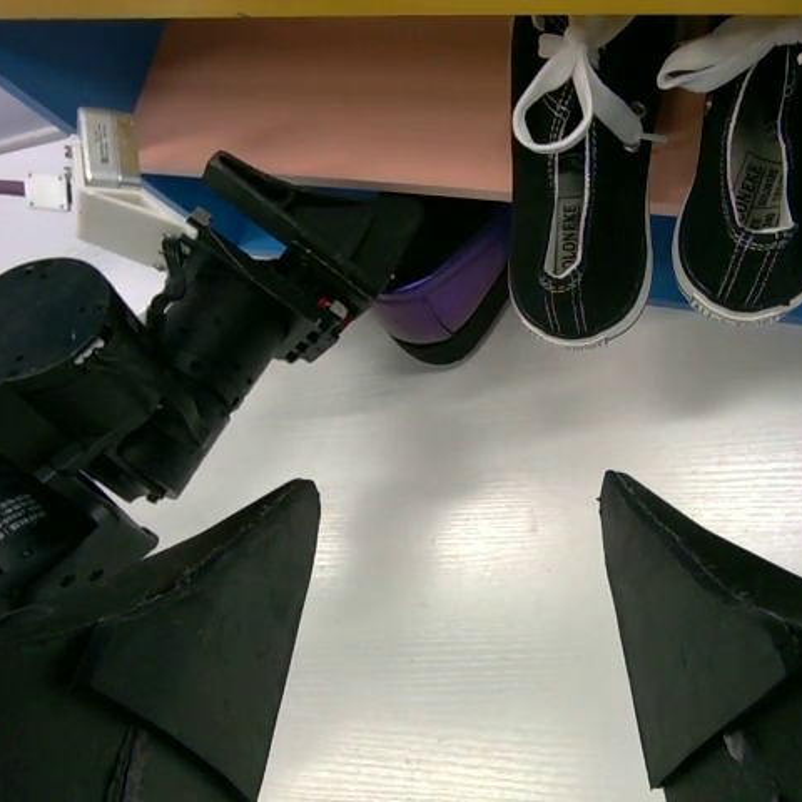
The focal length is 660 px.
Measured along the approach axis, the fingertips are short of the purple shoe near (446,296) by 23.0 cm.
The sneaker near (583,71) is positioned to the gripper's right.
The distance from the fingertips to the white shoelace near (714,59) is 18.9 cm.
The gripper's remaining advance to be level with the sneaker near (583,71) is 17.2 cm.
